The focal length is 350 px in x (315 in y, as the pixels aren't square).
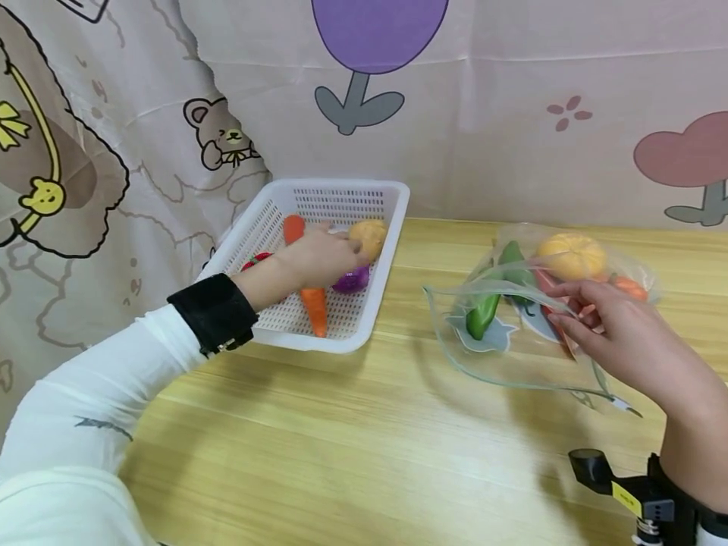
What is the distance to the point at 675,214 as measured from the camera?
54.0 centimetres

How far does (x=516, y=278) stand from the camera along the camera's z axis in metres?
0.514

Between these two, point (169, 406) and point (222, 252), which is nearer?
point (169, 406)

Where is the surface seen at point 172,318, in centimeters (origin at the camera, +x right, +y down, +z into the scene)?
(-16.2, 4.2, 28.6)

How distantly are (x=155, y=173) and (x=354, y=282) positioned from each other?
1.110ft

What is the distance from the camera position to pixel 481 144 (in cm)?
49.0

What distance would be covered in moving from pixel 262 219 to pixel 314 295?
193mm

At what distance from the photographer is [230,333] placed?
0.311m

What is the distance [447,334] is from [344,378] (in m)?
0.154

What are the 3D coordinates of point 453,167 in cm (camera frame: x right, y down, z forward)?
(13.6, -17.8, 53.6)

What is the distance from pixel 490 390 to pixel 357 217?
1.257 feet

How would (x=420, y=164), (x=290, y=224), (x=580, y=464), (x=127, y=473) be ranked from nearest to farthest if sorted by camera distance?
(x=580, y=464), (x=127, y=473), (x=420, y=164), (x=290, y=224)

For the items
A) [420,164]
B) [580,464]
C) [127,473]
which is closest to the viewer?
[580,464]

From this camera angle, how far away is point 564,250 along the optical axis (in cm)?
49.6

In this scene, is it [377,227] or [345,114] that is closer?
[345,114]

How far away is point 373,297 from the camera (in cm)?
43.2

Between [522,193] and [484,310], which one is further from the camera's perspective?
[522,193]

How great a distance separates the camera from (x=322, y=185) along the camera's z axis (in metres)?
0.622

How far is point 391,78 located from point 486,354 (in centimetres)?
39.6

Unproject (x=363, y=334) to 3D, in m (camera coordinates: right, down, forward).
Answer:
(-0.001, 0.079, 0.405)

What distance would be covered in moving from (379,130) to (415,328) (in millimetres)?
322

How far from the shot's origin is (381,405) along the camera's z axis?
0.441m

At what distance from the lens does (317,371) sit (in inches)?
19.02
